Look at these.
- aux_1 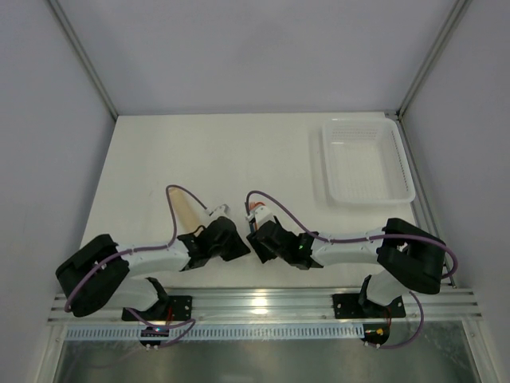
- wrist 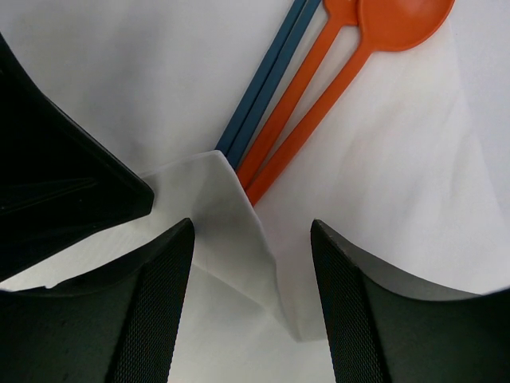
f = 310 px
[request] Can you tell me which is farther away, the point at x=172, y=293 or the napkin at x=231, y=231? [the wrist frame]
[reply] The napkin at x=231, y=231
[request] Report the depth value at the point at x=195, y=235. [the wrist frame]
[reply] 15.8 cm
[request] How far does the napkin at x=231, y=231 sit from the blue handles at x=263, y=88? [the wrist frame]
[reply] 7.2 cm
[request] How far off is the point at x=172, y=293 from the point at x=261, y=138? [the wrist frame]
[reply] 8.0 cm
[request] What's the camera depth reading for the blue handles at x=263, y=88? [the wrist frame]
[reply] 15.0 cm
